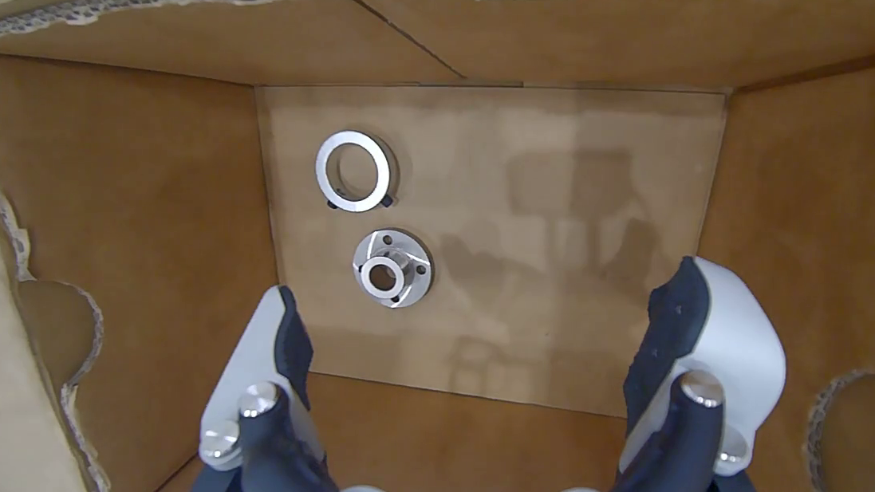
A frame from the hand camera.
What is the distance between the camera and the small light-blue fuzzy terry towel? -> I can't find the small light-blue fuzzy terry towel in this picture.
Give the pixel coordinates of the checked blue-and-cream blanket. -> This photo doesn't show any checked blue-and-cream blanket.
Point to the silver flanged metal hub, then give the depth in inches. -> (411, 261), 10.0 in
